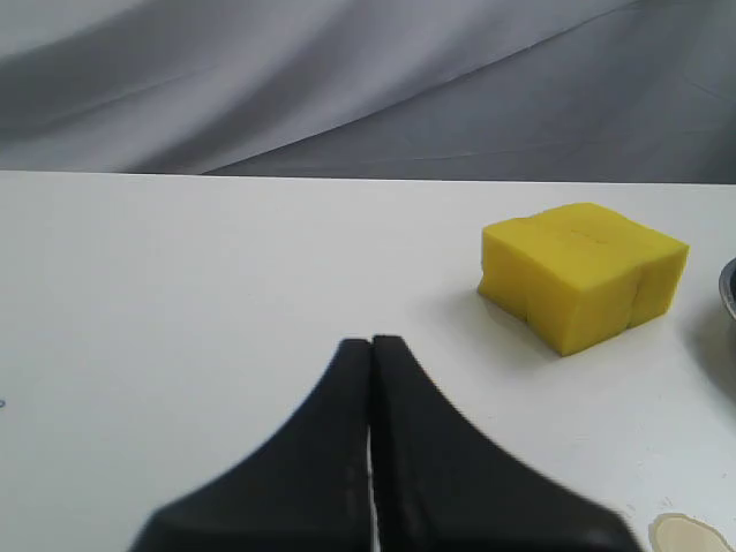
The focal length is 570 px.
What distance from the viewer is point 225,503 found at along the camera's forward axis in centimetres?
6.2

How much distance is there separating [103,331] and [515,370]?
0.302m

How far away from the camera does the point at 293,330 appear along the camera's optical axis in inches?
17.01

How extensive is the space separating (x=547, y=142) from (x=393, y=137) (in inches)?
13.69

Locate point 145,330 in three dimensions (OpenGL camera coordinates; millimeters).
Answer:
(-166, -40, -429)

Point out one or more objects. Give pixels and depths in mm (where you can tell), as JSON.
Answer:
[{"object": "spill", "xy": [689, 536]}, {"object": "sponge", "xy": [580, 273], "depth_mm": 394}]

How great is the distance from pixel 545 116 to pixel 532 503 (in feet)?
4.188

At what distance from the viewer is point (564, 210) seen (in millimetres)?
479

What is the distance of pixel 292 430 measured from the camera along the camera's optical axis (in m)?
0.083

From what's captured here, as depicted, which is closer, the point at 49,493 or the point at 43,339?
the point at 49,493

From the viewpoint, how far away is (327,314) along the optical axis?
449 mm

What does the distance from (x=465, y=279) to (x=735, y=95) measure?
1108 mm

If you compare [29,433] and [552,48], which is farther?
[552,48]

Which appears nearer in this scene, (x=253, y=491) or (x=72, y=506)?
(x=253, y=491)

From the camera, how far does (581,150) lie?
50.23 inches

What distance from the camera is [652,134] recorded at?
4.181ft

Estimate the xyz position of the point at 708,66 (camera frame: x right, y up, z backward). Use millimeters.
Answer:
(726, 448, -1205)

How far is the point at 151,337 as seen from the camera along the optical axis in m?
0.423
